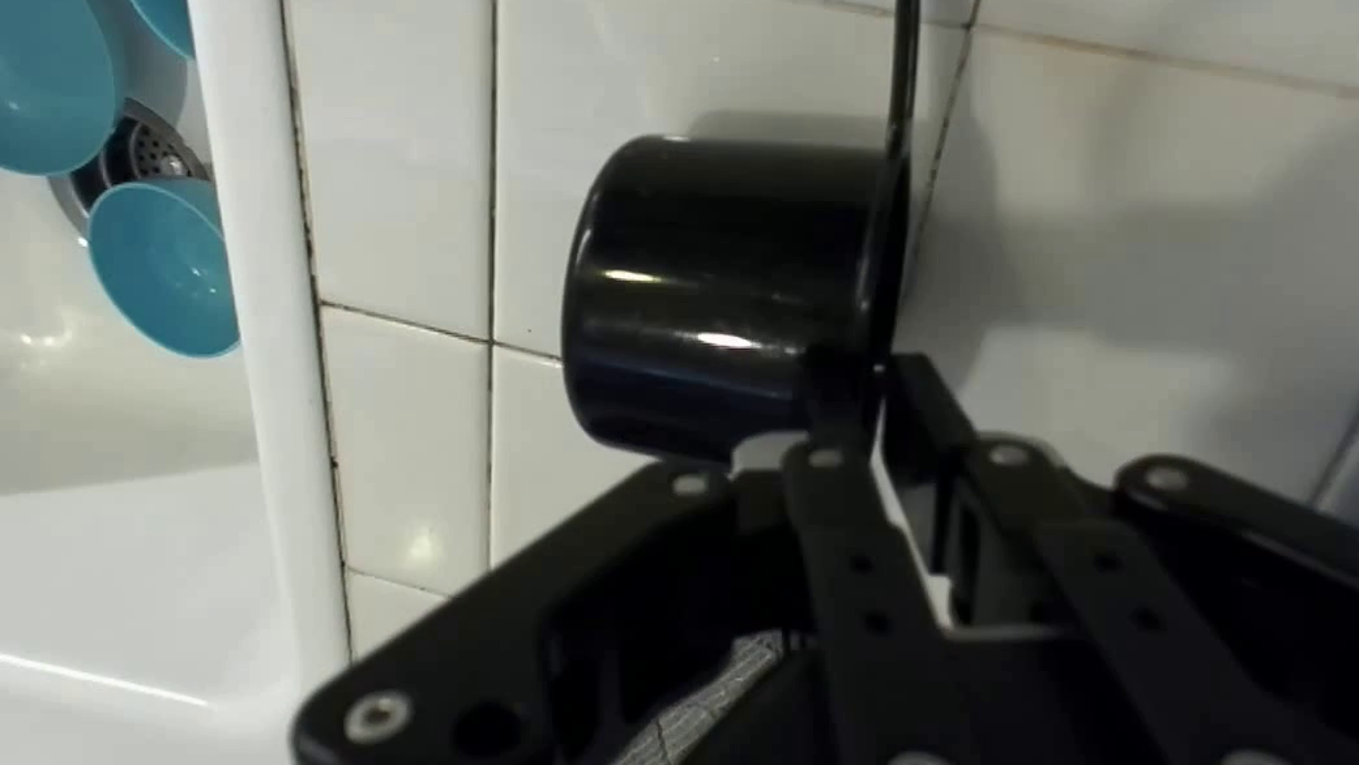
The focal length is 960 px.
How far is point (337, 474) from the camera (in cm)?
32.6
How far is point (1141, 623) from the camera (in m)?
0.09
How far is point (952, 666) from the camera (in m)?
0.08
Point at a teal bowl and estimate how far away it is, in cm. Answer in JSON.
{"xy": [157, 227], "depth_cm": 51.0}
